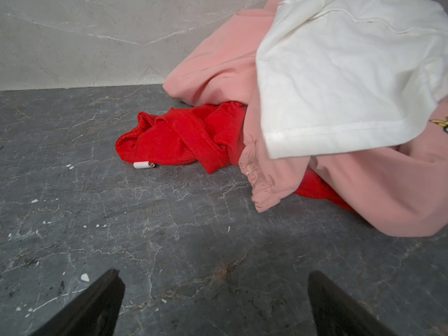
Relative to the gripper's fingertips, the more distant of the pink garment at pixel (214, 77) and the white garment at pixel (359, 64) is the pink garment.
In image coordinates, the cloth at pixel (415, 185) lies on the following side of the gripper: right.
Horizontal direction the red fabric at pixel (182, 137) must be moved in the image to align with the gripper: right.
Camera depth of the cloth at pixel (415, 185) relative to the red fabric at pixel (182, 137): closer.
Sliding the cloth at pixel (415, 185) over to the white garment at pixel (359, 64) would move it in the image in this vertical direction: up.
The white garment at pixel (359, 64) is the target; the vertical direction the red fabric at pixel (182, 137) needs to travel in the image is up.
